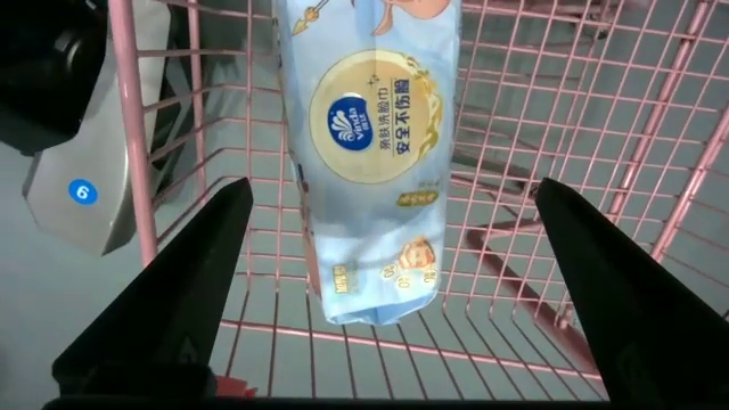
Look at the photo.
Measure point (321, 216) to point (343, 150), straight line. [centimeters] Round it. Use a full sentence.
Taking depth into account, point (321, 216) and point (343, 150) are 3 centimeters apart.
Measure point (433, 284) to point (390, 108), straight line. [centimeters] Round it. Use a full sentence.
Taking depth into account, point (433, 284) and point (390, 108) are 10 centimeters apart.
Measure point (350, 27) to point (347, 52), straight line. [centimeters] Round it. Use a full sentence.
Taking depth into account, point (350, 27) and point (347, 52) are 1 centimeter apart.
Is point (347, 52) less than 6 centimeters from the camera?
no
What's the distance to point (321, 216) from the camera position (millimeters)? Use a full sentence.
Seen from the camera, point (321, 216) lies at a depth of 176 millimeters.
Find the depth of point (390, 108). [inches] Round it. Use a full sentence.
The camera is separated from point (390, 108) by 6 inches.
